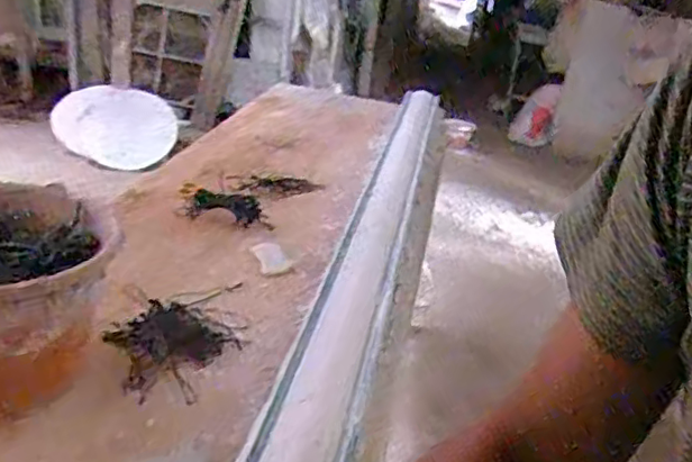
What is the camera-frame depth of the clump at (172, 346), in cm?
91.4
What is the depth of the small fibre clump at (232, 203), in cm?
128.9
